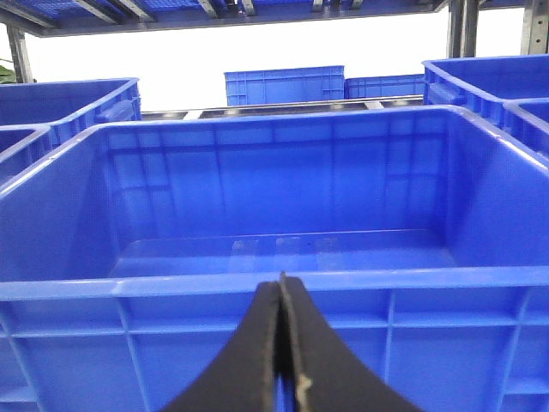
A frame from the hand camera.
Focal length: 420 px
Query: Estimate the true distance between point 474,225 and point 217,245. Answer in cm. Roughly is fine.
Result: 30 centimetres
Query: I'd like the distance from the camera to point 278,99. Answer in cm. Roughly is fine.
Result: 150 centimetres
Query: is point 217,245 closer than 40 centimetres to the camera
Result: no
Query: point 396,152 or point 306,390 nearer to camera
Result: point 306,390
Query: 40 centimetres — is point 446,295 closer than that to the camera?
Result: yes
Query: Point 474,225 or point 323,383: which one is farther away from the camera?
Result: point 474,225
